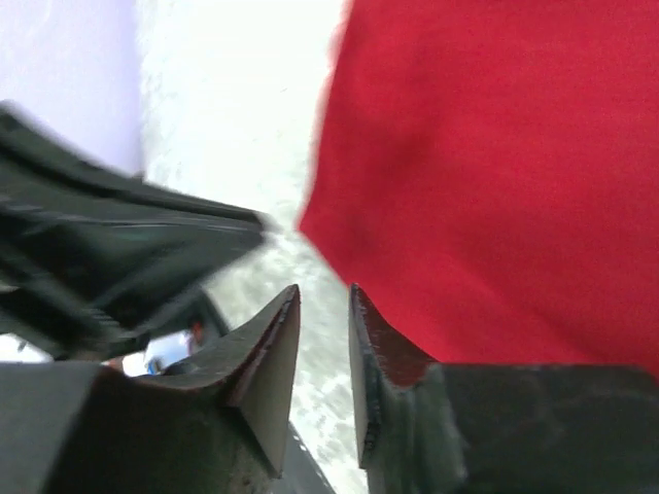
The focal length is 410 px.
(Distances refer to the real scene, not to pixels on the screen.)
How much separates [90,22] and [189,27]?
260mm

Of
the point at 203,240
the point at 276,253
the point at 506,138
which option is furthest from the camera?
the point at 276,253

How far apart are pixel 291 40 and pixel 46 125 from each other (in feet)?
1.681

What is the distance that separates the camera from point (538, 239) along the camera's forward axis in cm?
14.5

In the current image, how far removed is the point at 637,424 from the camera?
3.0 cm

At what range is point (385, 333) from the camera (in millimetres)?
97

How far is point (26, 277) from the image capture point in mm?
153

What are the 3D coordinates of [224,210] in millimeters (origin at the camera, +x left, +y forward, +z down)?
(51, 183, -16)

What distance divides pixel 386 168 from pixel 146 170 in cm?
55.7

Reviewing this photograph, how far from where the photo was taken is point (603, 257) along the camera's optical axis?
5.07 inches

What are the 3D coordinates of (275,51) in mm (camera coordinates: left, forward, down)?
(43, 280, -134)

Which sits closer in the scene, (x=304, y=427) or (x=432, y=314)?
(x=432, y=314)

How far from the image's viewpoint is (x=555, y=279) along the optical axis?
144 mm

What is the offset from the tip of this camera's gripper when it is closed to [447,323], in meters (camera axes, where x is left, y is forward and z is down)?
(-0.057, 0.040, 0.018)

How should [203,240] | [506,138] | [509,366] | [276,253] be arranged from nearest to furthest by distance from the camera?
1. [509,366]
2. [506,138]
3. [203,240]
4. [276,253]

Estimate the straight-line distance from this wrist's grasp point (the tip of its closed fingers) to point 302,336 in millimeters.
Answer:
183

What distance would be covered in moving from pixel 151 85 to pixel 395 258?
48.2cm

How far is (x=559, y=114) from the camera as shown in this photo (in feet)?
0.437

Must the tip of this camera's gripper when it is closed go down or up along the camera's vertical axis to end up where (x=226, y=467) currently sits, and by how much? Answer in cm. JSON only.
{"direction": "down", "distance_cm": 1.9}

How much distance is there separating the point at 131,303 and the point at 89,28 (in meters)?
0.544

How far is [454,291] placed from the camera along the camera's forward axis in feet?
0.597

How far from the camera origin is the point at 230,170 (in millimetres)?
377

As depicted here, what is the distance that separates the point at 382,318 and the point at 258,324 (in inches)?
1.28

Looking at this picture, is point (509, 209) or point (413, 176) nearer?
point (509, 209)

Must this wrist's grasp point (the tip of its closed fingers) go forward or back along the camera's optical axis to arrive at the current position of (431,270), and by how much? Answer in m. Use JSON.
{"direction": "forward", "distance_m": 0.039}

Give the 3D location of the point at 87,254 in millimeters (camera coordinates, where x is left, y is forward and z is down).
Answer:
(107, 171, 4)

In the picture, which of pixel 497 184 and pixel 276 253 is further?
pixel 276 253
